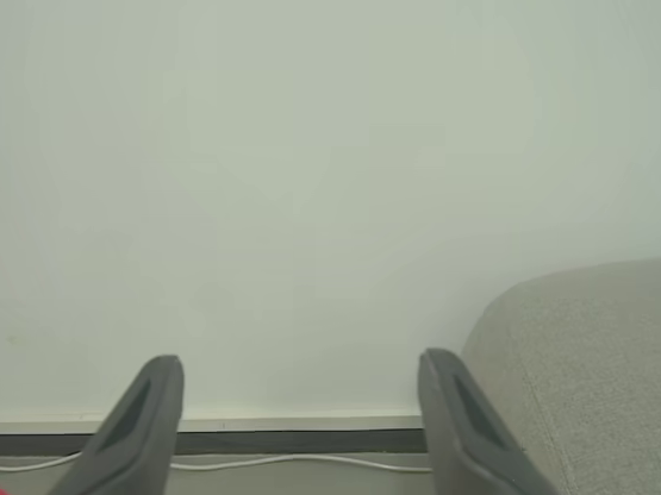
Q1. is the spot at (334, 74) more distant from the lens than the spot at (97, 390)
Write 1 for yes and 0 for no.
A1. 0

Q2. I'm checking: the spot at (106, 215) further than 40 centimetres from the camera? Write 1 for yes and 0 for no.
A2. 1

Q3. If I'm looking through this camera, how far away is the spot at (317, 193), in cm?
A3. 67.7 centimetres

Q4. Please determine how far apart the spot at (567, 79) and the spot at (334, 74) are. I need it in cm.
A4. 23.0 centimetres

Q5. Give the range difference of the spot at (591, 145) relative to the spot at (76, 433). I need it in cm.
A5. -21.7 centimetres

